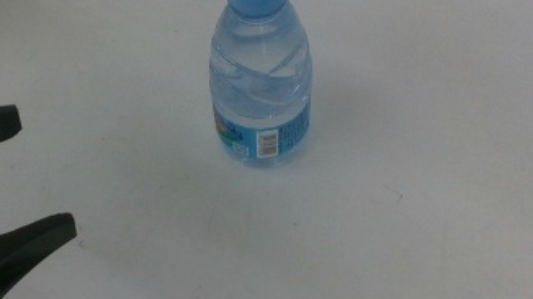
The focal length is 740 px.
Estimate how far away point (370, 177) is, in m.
0.52
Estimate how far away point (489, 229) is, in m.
0.49
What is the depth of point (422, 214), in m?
0.50
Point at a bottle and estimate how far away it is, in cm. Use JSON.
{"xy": [260, 43], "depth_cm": 41.6}
